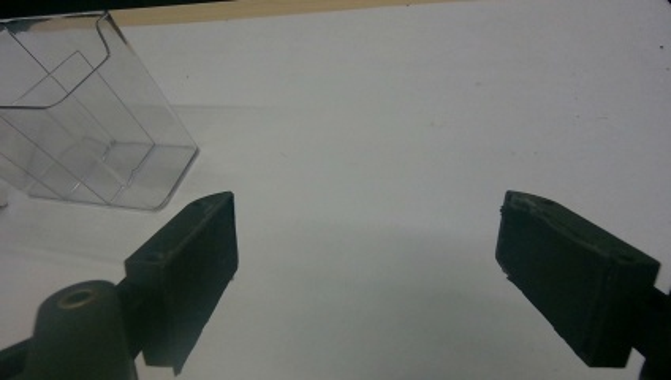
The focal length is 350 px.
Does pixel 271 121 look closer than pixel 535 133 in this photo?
No

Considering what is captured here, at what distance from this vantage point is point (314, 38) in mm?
320

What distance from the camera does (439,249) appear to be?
171 mm

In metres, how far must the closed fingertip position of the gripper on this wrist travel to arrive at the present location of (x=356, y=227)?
0.076

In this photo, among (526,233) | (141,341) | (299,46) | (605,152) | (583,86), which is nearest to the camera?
(141,341)

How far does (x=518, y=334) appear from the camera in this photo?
0.141m

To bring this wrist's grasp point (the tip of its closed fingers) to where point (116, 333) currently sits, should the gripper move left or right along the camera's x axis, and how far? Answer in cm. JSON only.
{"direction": "left", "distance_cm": 4.1}

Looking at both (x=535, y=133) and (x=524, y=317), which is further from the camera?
(x=535, y=133)

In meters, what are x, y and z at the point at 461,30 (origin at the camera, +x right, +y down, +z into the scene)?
(0.104, -0.130, 0.281)

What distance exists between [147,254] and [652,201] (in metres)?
0.214

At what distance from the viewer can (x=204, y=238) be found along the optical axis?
0.079 metres

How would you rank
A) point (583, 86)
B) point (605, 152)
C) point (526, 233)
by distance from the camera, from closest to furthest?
point (526, 233), point (605, 152), point (583, 86)

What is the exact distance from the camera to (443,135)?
0.216 metres

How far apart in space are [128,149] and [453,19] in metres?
0.269

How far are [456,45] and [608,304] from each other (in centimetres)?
25.1

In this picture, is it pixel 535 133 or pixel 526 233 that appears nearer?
pixel 526 233

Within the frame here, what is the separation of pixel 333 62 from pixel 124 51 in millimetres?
158

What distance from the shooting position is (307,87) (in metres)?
0.274

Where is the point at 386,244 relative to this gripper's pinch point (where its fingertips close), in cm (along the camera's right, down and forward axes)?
(1.8, 2.2, 6.5)

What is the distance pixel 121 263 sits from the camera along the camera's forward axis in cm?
20.2

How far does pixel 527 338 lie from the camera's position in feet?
0.458

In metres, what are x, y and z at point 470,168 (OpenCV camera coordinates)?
(0.078, -0.012, 0.197)

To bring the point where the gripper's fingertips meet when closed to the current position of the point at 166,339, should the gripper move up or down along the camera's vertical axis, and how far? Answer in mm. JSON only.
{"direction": "down", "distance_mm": 23}

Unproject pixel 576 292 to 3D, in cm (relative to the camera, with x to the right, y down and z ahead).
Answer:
(5.1, 2.2, 7.2)

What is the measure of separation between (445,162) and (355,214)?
62 mm

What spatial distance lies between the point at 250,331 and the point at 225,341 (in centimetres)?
1.3

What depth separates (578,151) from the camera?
19.0 cm
